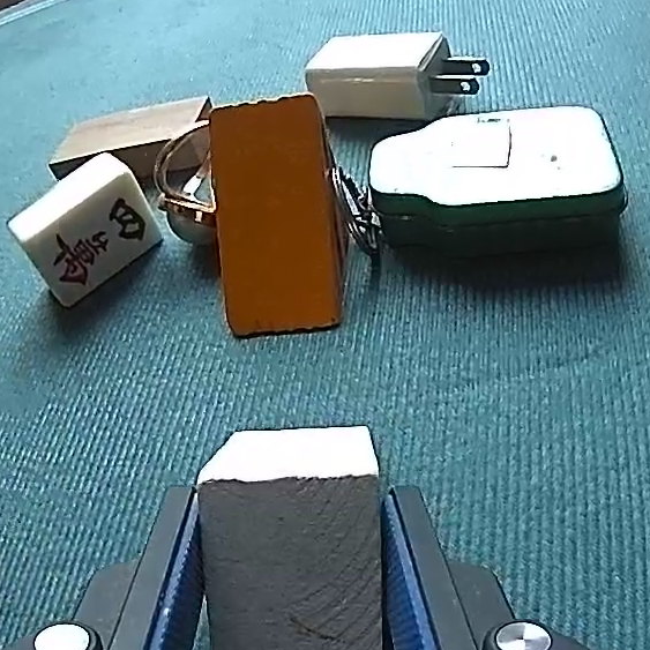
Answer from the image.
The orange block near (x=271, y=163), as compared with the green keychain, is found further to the left in the image.
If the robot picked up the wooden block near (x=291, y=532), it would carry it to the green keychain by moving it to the right in the frame.
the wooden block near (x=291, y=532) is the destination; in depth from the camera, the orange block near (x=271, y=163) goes closer
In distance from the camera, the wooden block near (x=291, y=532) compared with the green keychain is closer.
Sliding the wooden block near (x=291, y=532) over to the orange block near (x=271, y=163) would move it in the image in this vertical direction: up.
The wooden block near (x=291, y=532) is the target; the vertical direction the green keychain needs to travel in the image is down.
